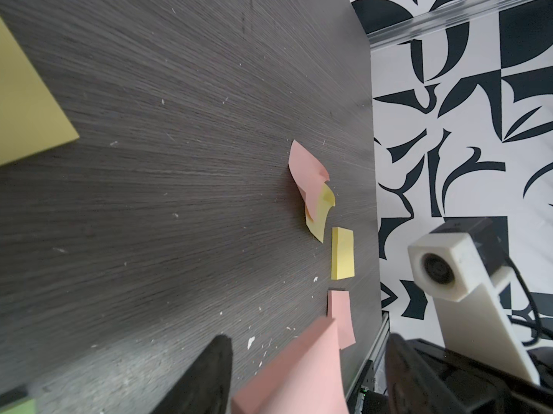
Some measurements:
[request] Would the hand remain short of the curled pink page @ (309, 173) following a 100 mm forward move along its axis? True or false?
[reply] true
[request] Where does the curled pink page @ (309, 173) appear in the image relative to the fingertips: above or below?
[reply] above
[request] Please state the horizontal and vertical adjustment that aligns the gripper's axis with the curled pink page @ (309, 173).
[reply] right: 9 mm, then down: 26 mm
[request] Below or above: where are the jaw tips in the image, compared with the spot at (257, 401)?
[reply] above
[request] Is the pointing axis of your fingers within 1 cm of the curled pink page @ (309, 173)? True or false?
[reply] false
